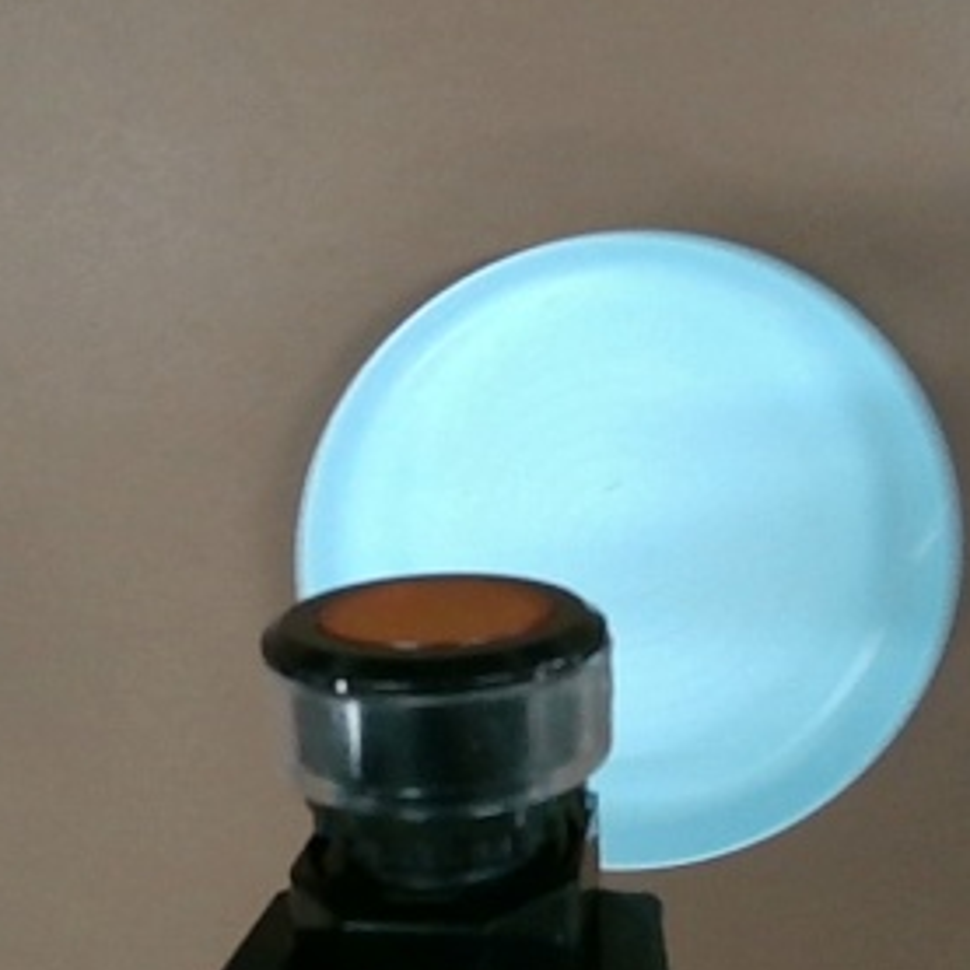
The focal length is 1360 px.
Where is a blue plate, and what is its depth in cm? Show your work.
Position in the image: (649, 418)
Edges: (422, 310), (894, 733)
Span in pixels = √((894 - 422)² + (733 - 310)²) = 634 px
True span ≈ 18.4 cm
Distance = focal length · true span / span in pixels = 1360 · 18.4 / 634 = 39.5 cm
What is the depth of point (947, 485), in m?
0.384
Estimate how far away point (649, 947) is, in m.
0.146
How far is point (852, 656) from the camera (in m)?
0.402
